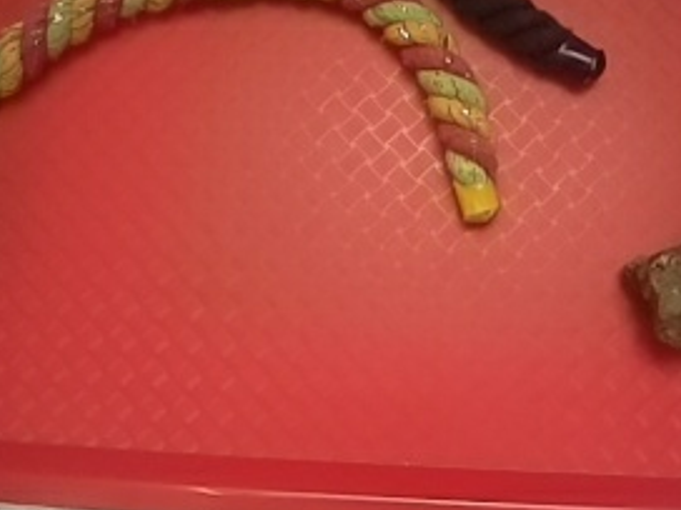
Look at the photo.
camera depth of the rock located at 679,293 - 0.252 metres
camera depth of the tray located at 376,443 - 0.277 metres
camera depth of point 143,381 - 0.284 metres
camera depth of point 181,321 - 0.286 metres
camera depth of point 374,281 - 0.284 metres
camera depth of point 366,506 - 0.265 metres
